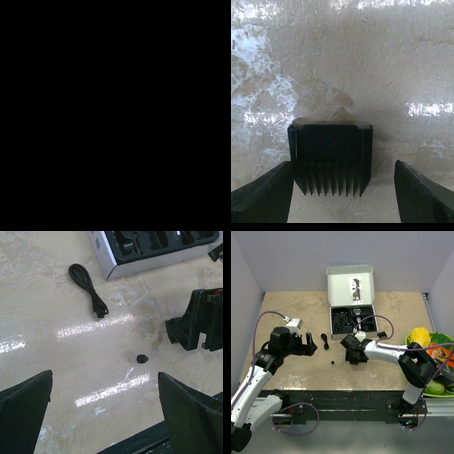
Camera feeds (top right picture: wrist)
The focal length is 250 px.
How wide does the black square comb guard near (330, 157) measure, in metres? 0.049
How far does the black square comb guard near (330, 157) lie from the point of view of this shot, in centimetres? 14.9
